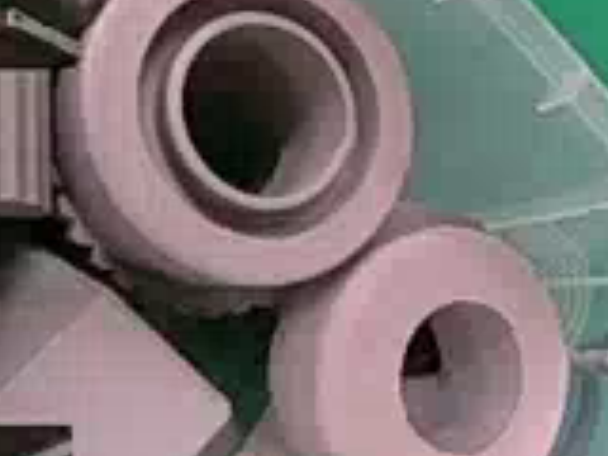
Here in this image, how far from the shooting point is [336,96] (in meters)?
0.254

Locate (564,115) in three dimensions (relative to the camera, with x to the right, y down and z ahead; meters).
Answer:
(0.083, -0.036, 0.252)

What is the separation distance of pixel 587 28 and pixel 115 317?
0.322 meters

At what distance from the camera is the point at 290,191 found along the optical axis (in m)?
0.264

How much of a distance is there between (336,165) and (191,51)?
5.3cm

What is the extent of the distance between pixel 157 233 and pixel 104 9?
59mm

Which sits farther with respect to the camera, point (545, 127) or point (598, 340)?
point (598, 340)

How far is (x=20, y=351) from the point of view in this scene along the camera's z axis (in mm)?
223

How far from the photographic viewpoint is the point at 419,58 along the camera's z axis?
0.893ft

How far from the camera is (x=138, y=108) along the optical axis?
22.3 cm

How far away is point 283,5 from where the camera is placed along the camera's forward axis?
245 millimetres

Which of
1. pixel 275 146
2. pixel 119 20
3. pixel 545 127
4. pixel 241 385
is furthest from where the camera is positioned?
pixel 241 385

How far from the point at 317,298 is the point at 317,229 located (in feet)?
0.086

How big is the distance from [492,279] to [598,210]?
1.96 inches

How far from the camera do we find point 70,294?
0.231m

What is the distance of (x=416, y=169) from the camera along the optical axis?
0.335 m

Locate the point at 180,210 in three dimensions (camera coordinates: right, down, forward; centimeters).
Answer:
(-3.2, -0.4, 22.5)

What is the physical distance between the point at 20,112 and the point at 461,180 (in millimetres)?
170

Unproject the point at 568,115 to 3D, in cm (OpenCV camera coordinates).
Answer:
(8.4, -3.6, 25.1)

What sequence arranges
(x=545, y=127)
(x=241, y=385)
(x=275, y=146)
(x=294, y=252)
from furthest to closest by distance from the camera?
(x=241, y=385)
(x=275, y=146)
(x=545, y=127)
(x=294, y=252)

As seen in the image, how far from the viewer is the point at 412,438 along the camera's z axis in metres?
0.251

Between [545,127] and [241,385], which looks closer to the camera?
[545,127]

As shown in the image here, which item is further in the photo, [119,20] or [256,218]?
[256,218]
